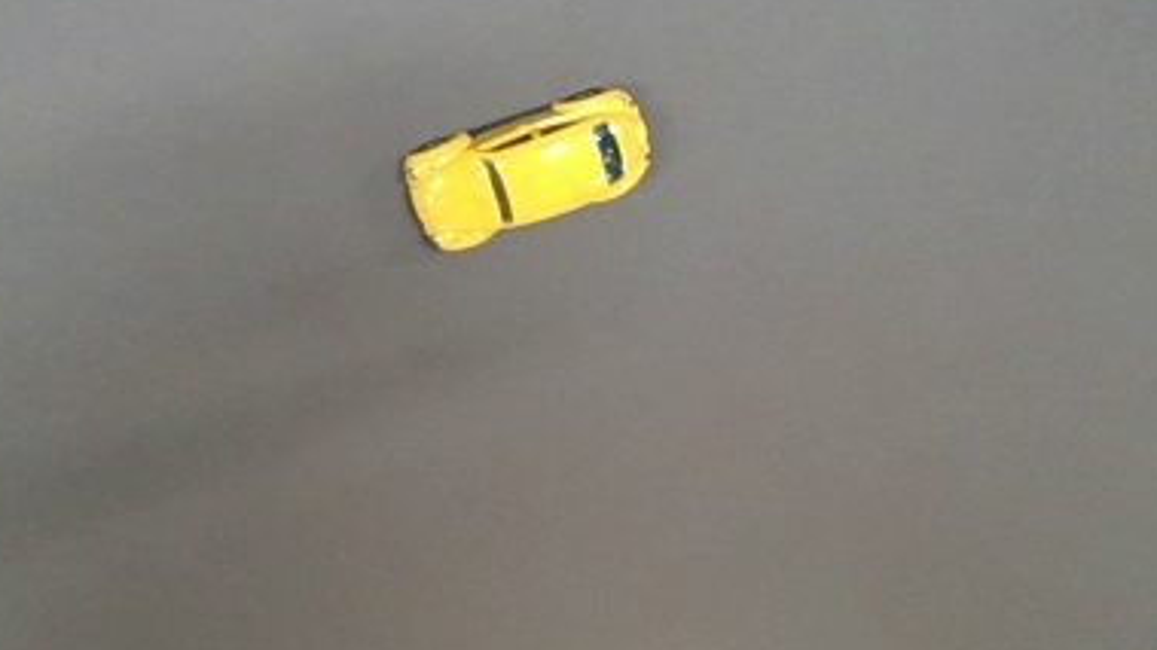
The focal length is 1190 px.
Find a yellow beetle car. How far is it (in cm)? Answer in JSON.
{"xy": [575, 151], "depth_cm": 49.5}
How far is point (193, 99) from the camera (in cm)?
51.0
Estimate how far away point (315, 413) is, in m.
0.558
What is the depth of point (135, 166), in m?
0.517
